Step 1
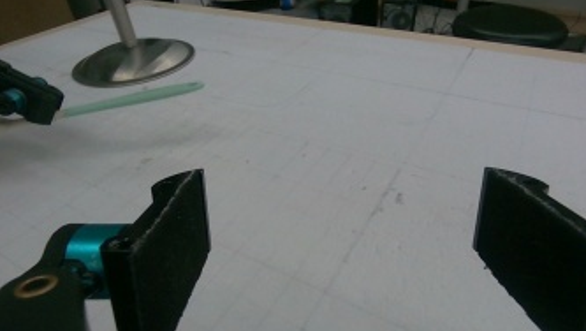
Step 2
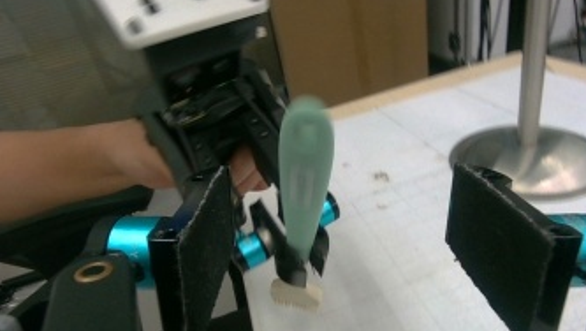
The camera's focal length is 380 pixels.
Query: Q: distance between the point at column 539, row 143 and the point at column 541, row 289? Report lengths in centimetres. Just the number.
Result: 38.6
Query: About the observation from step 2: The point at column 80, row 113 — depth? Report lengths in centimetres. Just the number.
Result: 226.2
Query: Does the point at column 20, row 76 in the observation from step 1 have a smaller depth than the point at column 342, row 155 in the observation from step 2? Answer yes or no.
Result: Yes.
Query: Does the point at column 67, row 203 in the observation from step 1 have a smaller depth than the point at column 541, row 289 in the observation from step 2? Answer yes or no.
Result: No.
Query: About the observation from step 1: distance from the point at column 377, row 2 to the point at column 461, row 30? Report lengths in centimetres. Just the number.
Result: 105.1
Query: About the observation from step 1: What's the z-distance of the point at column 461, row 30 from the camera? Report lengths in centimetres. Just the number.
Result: 115.4
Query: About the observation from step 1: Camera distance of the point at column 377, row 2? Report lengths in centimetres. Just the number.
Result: 209.0
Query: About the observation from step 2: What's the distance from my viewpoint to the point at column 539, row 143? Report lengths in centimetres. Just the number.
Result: 38.9
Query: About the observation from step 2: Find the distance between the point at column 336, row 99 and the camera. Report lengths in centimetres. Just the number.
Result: 200.8
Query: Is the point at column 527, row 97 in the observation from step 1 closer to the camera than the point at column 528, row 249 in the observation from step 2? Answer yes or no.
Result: No.
